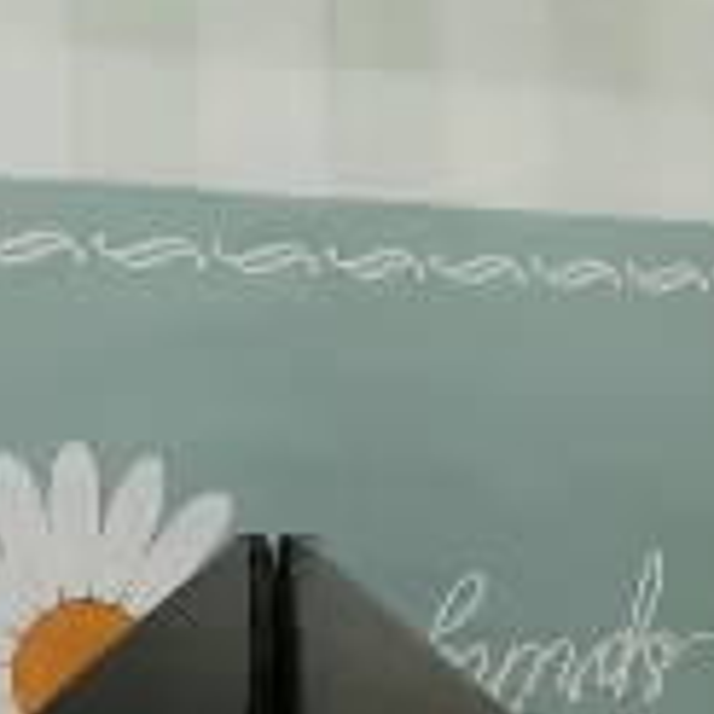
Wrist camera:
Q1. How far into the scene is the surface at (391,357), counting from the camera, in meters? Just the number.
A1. 0.413

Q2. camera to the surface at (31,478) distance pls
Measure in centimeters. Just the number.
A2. 36.3

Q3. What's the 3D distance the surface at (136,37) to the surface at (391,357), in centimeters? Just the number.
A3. 11.7

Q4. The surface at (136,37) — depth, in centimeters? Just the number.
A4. 39.0

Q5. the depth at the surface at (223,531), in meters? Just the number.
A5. 0.384

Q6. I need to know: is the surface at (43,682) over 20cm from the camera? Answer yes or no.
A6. yes

